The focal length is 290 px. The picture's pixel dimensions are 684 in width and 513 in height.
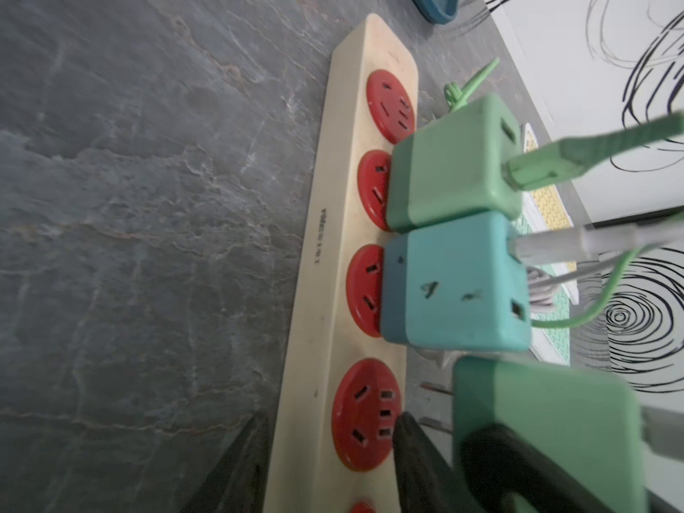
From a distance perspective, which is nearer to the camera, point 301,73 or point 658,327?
point 301,73

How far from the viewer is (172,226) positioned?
0.326 feet

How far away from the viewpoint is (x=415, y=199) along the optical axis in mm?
113

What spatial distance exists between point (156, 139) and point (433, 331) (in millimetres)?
114

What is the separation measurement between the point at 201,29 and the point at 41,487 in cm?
15.2

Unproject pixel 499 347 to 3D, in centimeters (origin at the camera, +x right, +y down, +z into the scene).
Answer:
(4.6, 2.5, 8.5)

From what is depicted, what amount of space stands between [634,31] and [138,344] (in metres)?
0.670

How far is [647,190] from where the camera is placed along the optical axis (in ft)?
2.113

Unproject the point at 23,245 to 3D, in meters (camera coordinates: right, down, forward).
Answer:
(-0.086, -0.003, 0.074)

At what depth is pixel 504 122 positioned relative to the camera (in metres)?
0.105

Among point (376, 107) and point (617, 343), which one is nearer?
point (376, 107)

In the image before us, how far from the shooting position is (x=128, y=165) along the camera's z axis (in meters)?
0.093

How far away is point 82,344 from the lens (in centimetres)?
7.9

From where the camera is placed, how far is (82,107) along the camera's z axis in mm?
87

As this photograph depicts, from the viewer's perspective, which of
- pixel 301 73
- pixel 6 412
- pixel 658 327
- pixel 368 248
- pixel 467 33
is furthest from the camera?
pixel 658 327

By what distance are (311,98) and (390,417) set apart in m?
0.148

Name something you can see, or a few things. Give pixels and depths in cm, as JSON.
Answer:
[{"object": "power strip", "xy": [320, 275], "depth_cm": 11.8}]

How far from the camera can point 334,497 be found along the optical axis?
0.094 m
